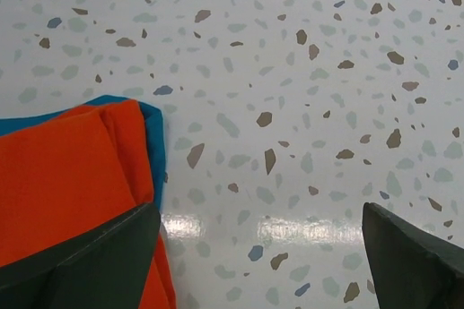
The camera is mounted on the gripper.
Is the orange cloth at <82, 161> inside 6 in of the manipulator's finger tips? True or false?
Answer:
false
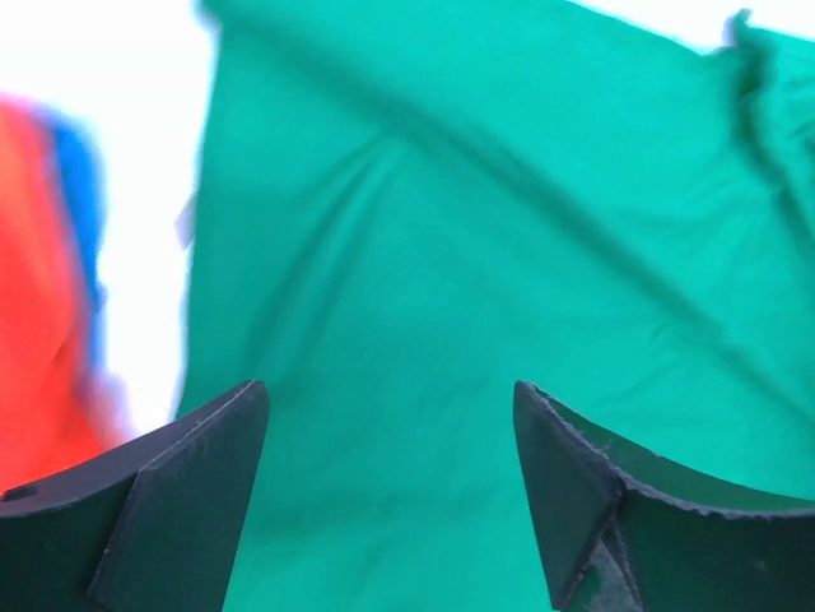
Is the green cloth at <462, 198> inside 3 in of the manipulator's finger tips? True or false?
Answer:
false
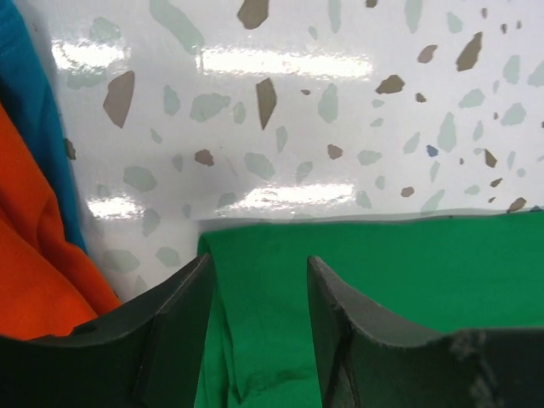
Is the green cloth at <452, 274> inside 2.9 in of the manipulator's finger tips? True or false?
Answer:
false
